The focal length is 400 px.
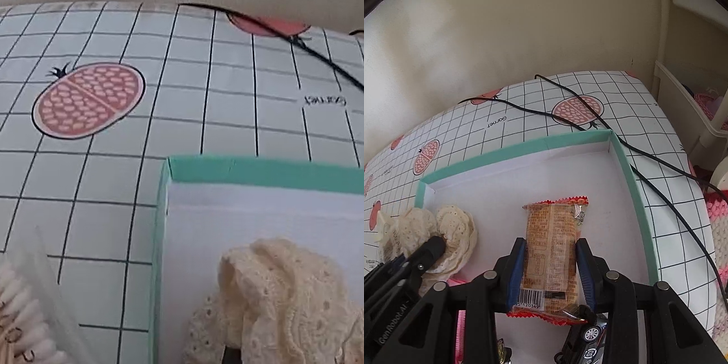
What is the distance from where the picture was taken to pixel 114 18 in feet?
0.933

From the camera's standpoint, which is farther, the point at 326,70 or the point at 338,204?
the point at 326,70

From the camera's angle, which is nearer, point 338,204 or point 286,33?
point 338,204

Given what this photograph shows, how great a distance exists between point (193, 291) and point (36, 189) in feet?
0.302

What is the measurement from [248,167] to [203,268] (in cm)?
4.5

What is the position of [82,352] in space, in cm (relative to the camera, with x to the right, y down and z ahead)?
(-3.7, 5.8, 12.9)

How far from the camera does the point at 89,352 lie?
0.440ft

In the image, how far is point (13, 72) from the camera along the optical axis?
0.805 ft

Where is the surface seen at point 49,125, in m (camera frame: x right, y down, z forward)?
(-0.074, -0.033, 0.214)

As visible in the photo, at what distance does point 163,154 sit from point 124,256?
0.059 metres

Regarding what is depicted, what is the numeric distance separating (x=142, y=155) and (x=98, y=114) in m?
0.041

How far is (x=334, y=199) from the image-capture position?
172 mm

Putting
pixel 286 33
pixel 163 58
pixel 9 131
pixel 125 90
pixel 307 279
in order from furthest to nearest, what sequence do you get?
pixel 286 33 > pixel 163 58 > pixel 125 90 > pixel 9 131 > pixel 307 279

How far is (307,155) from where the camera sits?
20.7cm

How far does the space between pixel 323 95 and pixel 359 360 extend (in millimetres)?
194

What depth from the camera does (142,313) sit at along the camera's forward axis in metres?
0.151

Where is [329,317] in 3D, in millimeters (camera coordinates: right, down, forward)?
(33, 30, 81)

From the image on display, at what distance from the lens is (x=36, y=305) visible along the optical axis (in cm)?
13.0

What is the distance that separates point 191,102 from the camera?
0.228 m

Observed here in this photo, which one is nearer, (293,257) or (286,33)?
(293,257)

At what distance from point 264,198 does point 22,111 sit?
0.485 feet

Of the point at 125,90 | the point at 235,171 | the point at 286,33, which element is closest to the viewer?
the point at 235,171

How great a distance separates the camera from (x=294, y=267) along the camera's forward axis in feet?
0.292
